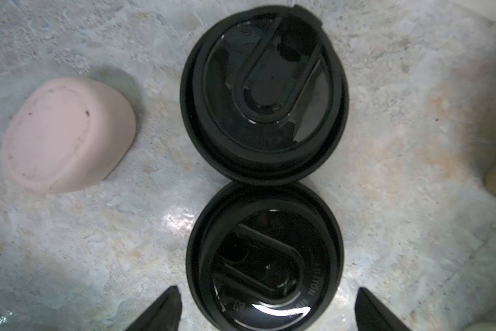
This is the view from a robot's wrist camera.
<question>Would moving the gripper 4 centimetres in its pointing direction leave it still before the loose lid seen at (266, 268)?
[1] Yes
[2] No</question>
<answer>2</answer>
